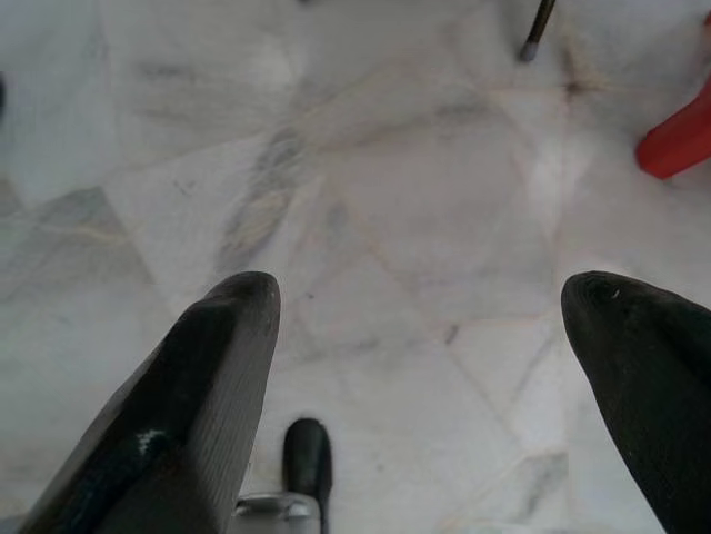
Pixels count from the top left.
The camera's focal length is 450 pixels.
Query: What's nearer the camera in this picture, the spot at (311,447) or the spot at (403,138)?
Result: spot at (311,447)
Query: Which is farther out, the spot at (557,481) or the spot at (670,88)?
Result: spot at (670,88)
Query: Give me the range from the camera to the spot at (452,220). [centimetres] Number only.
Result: 72.5
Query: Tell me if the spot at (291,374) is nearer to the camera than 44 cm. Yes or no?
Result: No
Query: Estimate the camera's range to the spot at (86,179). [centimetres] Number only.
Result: 77.7
